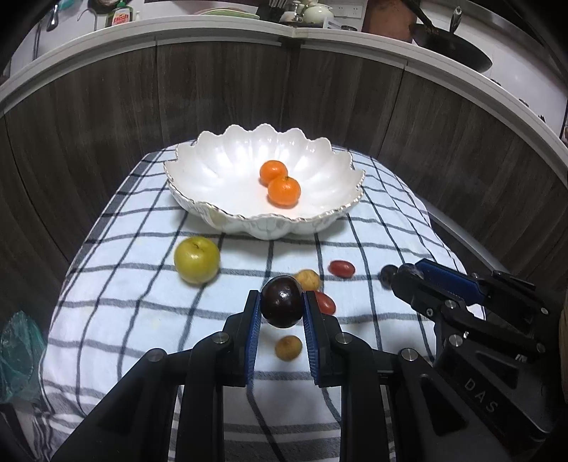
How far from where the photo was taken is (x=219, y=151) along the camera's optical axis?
1.162ft

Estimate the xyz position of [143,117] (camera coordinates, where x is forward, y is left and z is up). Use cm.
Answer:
(38.1, 33.0, 29.9)

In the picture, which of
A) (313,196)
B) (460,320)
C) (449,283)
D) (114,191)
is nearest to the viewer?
(460,320)

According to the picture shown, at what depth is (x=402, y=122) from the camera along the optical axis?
43.3 cm

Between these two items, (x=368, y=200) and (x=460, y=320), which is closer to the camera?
(x=460, y=320)

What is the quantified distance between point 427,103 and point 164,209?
23.61 inches

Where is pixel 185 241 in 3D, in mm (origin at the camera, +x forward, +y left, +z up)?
(199, 94, 0)

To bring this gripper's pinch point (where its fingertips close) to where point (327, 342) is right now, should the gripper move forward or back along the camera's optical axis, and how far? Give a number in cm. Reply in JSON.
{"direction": "back", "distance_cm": 5.1}

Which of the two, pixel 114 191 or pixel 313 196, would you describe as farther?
pixel 114 191

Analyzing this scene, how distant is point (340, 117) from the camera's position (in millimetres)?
553

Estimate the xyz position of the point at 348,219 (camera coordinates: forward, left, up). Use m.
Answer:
(0.318, -0.101, 0.035)

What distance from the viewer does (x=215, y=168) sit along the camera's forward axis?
348mm

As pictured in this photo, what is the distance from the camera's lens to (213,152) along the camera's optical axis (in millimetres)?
348

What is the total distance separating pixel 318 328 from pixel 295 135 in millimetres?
380

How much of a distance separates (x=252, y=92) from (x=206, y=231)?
1.739 ft

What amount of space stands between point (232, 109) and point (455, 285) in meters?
0.67

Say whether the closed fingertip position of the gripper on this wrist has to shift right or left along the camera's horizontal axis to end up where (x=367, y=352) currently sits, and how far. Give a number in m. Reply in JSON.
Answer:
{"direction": "right", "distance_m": 0.033}

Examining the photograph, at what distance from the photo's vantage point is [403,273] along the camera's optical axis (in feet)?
0.40

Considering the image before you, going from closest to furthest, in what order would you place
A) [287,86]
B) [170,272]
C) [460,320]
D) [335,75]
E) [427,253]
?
[460,320] < [170,272] < [427,253] < [335,75] < [287,86]

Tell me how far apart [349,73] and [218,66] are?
0.36m

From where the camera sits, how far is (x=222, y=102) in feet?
1.68

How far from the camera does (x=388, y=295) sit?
0.751 feet

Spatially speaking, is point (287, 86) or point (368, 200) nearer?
point (368, 200)

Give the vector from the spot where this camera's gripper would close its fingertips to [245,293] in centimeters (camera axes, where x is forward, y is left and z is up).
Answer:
(8.6, 3.6, -1.8)

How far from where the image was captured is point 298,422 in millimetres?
131

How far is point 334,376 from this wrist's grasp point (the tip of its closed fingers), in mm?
69

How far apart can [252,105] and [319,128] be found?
0.745 feet
